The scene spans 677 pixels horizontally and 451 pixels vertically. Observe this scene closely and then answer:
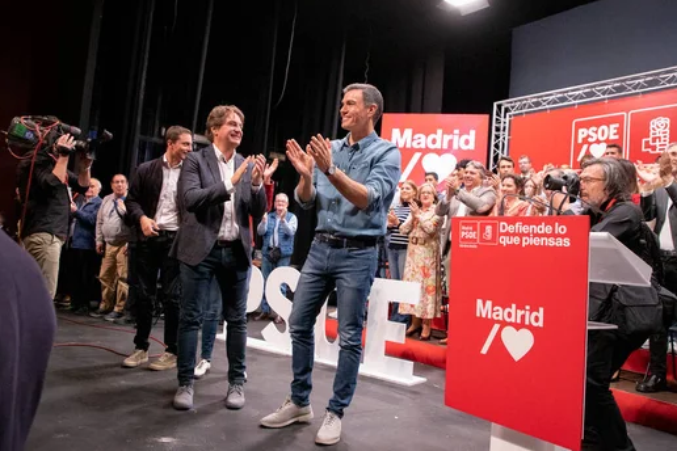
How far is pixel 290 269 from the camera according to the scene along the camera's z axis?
14.2 ft

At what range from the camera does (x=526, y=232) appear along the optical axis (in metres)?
1.77

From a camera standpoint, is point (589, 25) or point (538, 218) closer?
point (538, 218)

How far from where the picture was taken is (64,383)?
3.08 metres

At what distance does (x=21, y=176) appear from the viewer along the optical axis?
3528 millimetres

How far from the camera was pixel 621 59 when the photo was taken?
7823 mm

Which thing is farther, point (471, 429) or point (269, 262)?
point (269, 262)

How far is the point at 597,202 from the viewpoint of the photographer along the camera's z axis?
8.23 feet

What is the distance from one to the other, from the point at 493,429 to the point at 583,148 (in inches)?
236

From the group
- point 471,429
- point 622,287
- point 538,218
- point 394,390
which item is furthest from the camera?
point 394,390

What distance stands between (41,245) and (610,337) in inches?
132

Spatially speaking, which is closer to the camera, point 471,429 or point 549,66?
point 471,429

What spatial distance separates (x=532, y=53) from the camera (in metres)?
8.92

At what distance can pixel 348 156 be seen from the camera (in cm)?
275

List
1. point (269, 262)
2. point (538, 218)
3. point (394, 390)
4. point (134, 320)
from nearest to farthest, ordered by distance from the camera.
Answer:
point (538, 218) < point (394, 390) < point (134, 320) < point (269, 262)

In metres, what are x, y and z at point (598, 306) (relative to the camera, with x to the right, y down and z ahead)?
(1.19, 0.37, 2.45)

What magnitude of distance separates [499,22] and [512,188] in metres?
5.44

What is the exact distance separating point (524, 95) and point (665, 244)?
5.65 metres

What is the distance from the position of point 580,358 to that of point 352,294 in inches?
45.0

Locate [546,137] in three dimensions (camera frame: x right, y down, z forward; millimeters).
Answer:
(2888, -1234, 7361)

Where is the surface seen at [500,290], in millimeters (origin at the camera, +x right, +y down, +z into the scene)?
(556, 223, 1825)

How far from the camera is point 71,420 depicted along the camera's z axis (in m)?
2.48

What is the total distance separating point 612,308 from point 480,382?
0.95m
